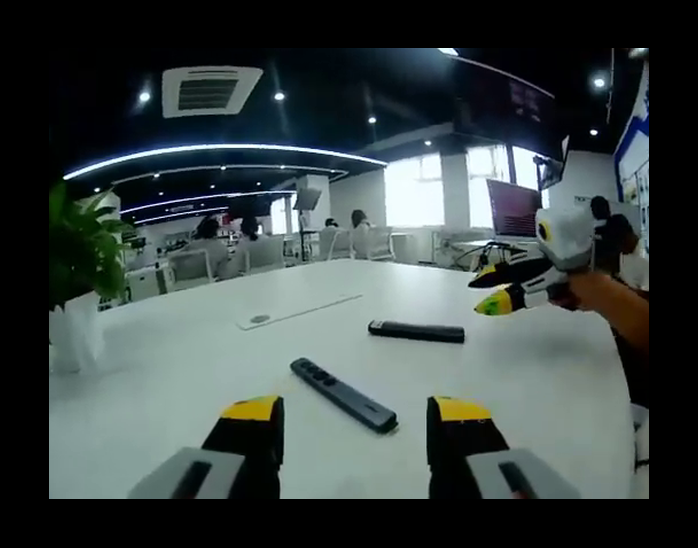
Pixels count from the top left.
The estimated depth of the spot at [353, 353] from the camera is 0.315 m.
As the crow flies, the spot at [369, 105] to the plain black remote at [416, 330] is 3.865 m.
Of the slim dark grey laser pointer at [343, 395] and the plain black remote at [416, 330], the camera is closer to the slim dark grey laser pointer.
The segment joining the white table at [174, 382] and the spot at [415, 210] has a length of 5.409 m.
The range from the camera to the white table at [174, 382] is 0.234 m.
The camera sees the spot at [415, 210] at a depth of 5.126 m.
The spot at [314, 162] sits 5.561 m from the camera.
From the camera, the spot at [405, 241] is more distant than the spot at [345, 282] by 3.835 m.
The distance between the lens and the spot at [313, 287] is 0.714 m.
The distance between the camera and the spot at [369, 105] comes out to 3.098 m.
